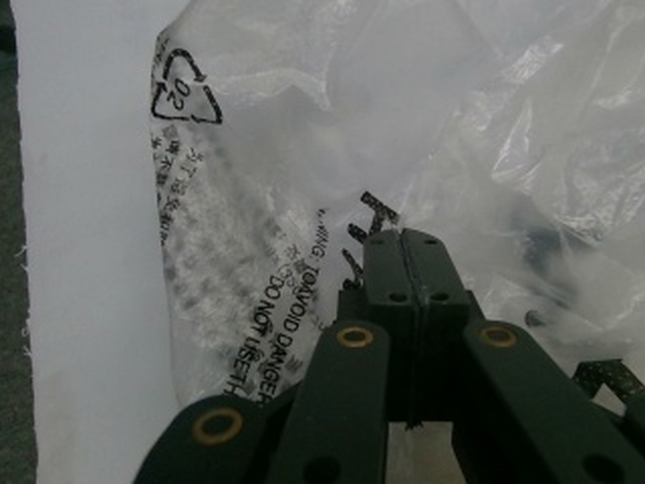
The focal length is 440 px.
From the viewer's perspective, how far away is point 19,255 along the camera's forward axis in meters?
0.873

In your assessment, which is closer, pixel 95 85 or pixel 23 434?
pixel 95 85

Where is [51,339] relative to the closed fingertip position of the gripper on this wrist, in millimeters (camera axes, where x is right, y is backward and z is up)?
(-89, -6, -18)

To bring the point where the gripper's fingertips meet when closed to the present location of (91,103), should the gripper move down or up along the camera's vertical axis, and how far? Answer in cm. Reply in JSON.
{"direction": "up", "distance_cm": 5.3}

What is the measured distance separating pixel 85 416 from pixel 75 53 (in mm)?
123

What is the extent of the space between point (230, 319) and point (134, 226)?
0.058 m

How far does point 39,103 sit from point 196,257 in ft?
0.337

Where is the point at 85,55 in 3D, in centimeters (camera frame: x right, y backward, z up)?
(-8.3, -15.9, 6.5)

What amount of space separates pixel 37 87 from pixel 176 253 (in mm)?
107

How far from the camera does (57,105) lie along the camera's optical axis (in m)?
0.151

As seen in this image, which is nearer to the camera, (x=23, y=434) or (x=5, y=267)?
(x=23, y=434)

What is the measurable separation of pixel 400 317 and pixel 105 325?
0.275ft

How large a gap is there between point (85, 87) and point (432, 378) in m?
0.147

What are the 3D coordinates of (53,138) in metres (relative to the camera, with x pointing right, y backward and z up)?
(-0.086, -0.145, 0.033)

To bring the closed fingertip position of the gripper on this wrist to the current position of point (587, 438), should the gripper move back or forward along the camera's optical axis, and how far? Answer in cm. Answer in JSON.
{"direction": "back", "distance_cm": 6.5}

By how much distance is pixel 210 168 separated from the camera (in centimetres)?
9.8

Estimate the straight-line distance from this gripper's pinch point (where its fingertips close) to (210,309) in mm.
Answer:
47

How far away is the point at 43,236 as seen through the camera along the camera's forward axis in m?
0.131

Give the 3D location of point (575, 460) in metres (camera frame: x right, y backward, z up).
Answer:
(0.027, -0.045, -0.024)

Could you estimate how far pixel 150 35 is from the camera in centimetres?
16.0

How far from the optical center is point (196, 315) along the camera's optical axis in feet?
0.295

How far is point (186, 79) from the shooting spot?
0.335 feet

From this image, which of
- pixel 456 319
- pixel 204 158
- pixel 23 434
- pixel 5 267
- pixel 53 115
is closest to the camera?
pixel 456 319

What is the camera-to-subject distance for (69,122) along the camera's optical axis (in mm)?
147

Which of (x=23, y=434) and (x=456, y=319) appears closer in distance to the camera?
(x=456, y=319)

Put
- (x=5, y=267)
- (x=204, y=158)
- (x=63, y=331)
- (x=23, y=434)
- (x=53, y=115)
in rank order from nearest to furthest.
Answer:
1. (x=204, y=158)
2. (x=63, y=331)
3. (x=53, y=115)
4. (x=23, y=434)
5. (x=5, y=267)

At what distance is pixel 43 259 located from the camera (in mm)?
128
